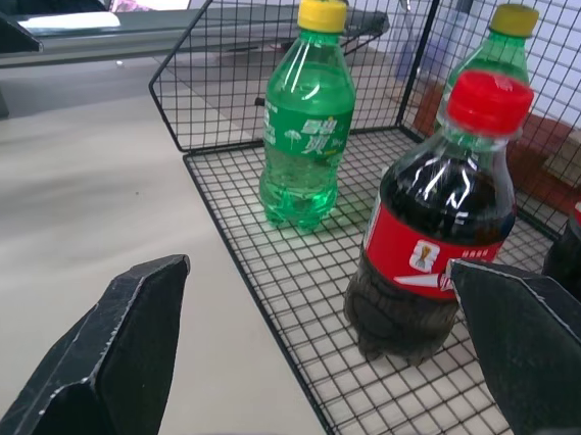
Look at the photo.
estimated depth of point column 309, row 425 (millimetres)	204
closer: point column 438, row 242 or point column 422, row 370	point column 438, row 242
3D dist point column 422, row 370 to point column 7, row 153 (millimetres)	400
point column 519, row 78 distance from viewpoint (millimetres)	314
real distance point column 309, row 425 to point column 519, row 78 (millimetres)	296
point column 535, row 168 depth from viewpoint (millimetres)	377
